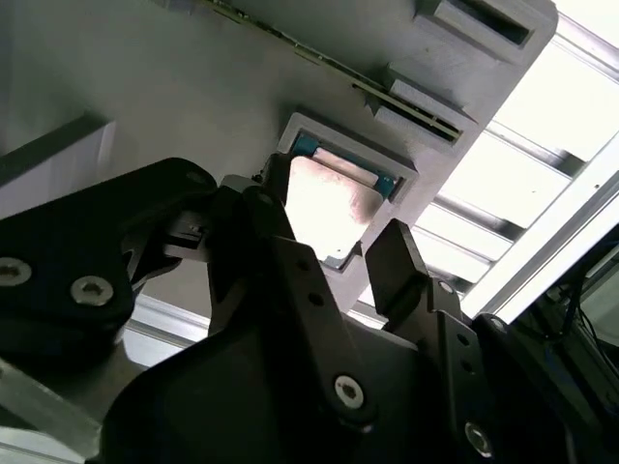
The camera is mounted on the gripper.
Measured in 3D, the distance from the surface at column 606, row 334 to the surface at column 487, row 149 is 134.3 centimeters.
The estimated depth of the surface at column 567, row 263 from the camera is 19.9 centimeters.
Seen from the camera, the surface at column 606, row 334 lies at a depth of 115.9 centimeters.
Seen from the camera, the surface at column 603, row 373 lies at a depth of 88.8 centimeters.
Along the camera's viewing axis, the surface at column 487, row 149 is 16.9 centimeters out.
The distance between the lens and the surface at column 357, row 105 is 15.7 centimeters.
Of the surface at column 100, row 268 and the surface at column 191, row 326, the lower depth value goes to the surface at column 100, row 268.
